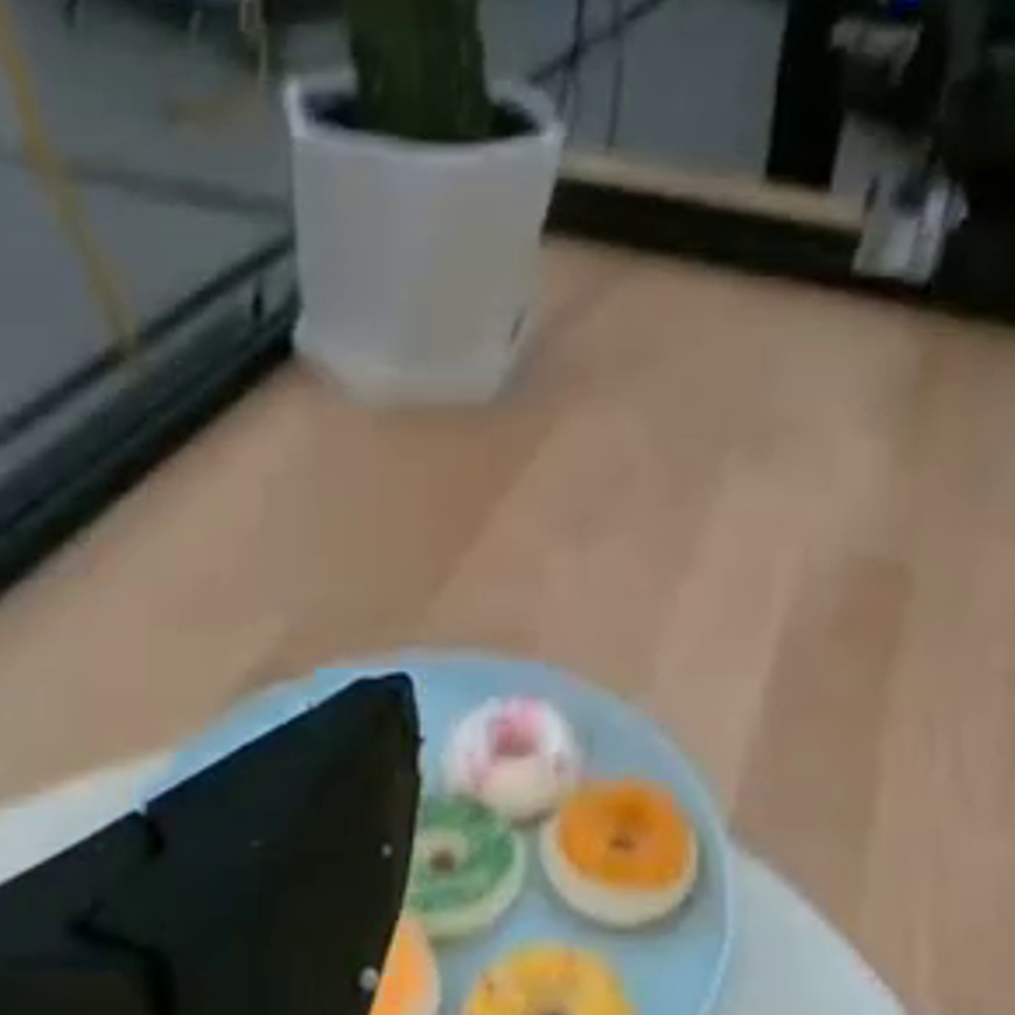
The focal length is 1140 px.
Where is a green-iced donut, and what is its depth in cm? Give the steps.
Position in the image: (470, 855)
Endpoints: (465, 796), (465, 936)
Size in the image = 936 - 796 = 140 px
Actual size ~ 4.4 cm
Distance = focal length * actual size / size in the image = 1140 * 4.4 / 140 = 35.8 cm
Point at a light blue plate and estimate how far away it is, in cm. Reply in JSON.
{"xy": [673, 957], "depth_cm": 33.8}
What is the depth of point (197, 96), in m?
3.51
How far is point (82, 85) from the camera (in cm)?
347.7
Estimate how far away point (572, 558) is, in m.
0.50
